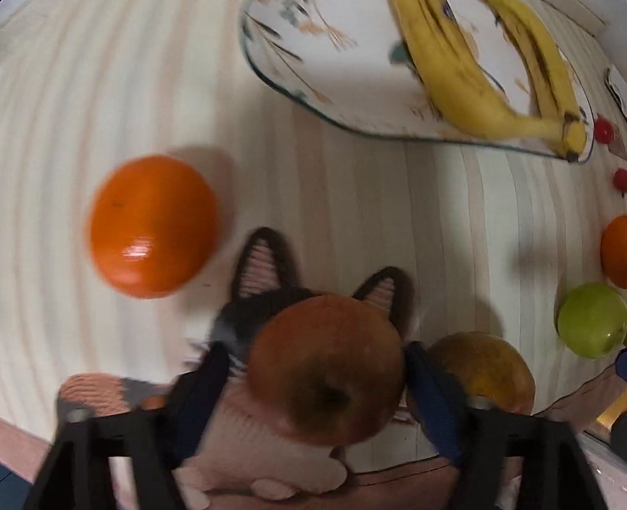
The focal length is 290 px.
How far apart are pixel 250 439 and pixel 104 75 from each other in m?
0.261

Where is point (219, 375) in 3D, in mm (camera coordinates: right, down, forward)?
(-34, 43, 92)

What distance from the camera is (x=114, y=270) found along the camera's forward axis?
9.5 cm

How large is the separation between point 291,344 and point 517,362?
9.9 cm

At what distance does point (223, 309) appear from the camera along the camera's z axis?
0.137 meters

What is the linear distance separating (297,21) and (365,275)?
157mm

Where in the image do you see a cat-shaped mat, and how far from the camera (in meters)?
(266, 259), 0.139 meters

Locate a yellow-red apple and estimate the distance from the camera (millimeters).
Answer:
[480, 370], 95 millimeters

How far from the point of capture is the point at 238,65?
142mm

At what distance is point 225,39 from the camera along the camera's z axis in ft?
0.465

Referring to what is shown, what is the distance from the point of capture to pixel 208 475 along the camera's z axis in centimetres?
13.1

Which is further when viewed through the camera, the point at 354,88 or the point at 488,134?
the point at 354,88

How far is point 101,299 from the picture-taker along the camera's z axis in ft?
0.434

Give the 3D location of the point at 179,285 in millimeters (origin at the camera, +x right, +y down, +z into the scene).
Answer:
(-55, 12, 109)

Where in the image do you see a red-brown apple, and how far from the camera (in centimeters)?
[326, 370], 8.0 centimeters

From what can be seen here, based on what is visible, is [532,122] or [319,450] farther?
[319,450]

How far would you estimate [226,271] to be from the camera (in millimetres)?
138

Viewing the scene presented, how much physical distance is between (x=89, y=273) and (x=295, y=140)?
0.463 ft

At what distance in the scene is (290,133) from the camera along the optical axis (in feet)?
0.465
